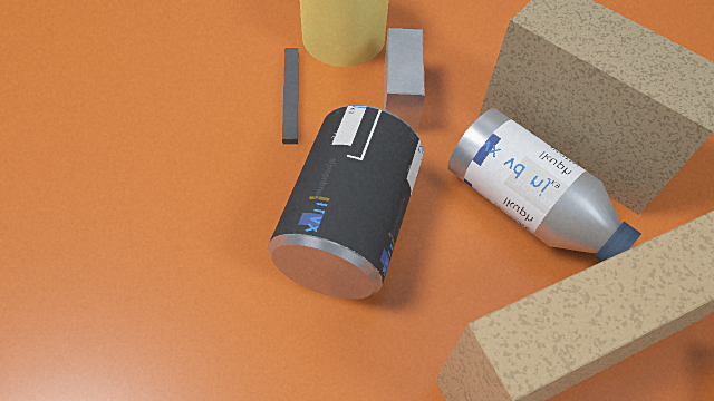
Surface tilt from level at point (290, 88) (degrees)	0
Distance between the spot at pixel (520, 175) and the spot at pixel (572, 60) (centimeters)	8.1
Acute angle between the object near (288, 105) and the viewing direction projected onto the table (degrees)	5
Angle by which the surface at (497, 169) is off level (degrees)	51
